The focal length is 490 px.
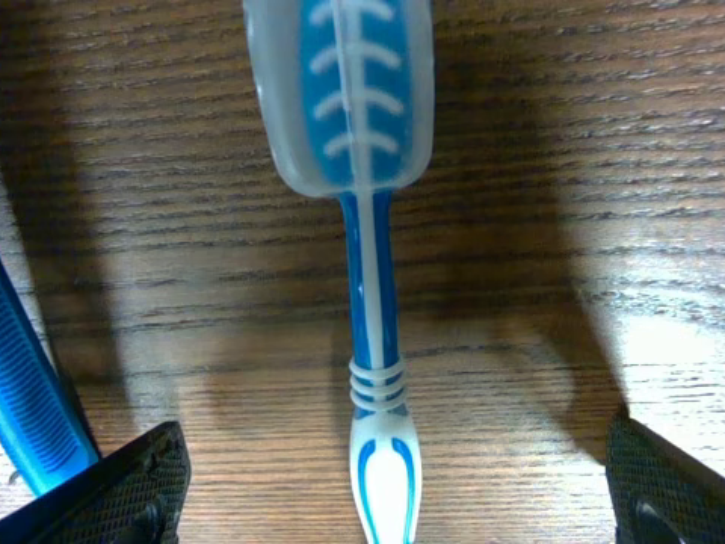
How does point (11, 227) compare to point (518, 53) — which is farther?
point (11, 227)

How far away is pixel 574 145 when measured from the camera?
0.243 feet

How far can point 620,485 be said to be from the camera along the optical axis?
7.7 cm

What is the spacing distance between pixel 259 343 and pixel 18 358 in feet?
0.134

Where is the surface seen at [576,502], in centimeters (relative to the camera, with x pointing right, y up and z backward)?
(4.6, -4.9, -10.2)

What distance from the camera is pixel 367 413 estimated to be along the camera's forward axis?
7.9 cm

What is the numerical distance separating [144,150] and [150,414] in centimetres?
5.6

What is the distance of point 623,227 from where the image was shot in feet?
0.257

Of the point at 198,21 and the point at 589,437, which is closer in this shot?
the point at 198,21

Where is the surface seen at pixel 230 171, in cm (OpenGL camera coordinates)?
(-2.2, 1.7, -8.2)

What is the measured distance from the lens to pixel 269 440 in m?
0.104

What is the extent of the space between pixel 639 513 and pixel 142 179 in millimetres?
98

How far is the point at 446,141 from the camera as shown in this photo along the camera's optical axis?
76 mm

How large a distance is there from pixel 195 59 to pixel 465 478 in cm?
9.4

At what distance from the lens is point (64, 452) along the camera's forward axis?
3.85 inches

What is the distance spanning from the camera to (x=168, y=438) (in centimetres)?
8.9

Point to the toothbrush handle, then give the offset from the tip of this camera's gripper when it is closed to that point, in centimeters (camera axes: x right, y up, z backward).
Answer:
(370, 304), offset (-0.3, 3.0, 2.6)
